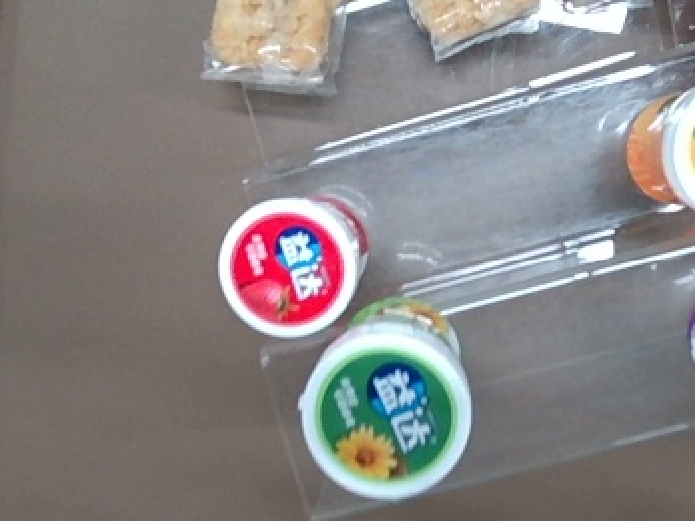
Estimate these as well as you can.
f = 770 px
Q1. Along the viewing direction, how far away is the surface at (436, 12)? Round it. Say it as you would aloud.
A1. Forty-one centimetres.

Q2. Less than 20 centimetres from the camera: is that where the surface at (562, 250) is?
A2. No.

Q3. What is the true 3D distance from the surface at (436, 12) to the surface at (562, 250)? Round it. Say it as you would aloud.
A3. Fifteen centimetres.

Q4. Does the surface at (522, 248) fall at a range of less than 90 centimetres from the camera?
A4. Yes.

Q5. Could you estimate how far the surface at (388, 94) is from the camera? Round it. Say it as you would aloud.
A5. Forty-six centimetres.

